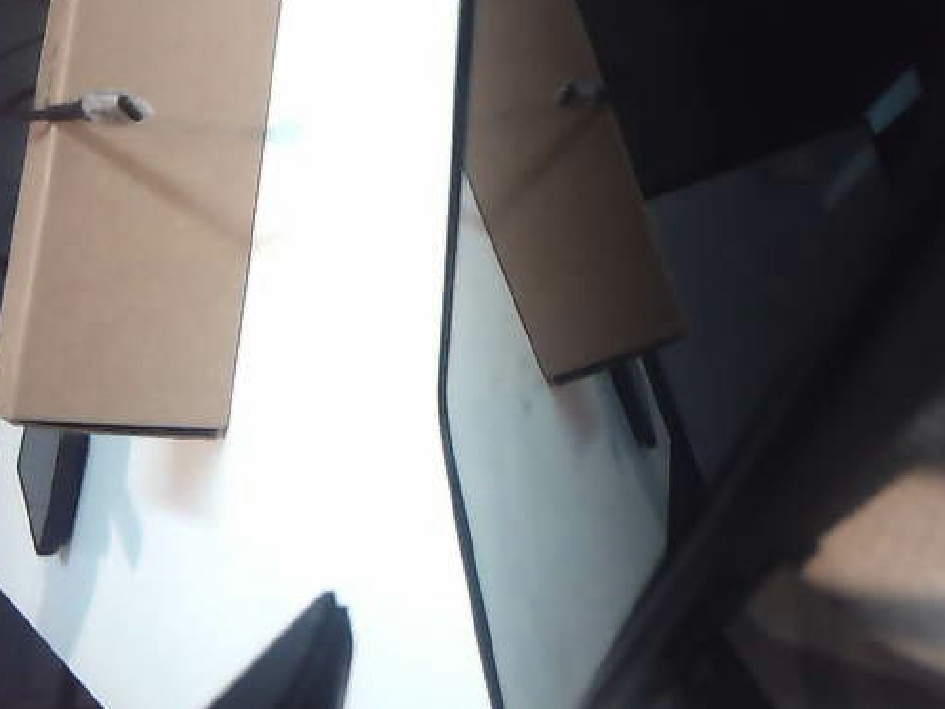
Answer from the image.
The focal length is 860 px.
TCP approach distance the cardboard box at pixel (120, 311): 7.2 in.
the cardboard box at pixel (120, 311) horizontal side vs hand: Left.
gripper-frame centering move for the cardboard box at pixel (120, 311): Left: 6.1 in and down: 3.1 in.
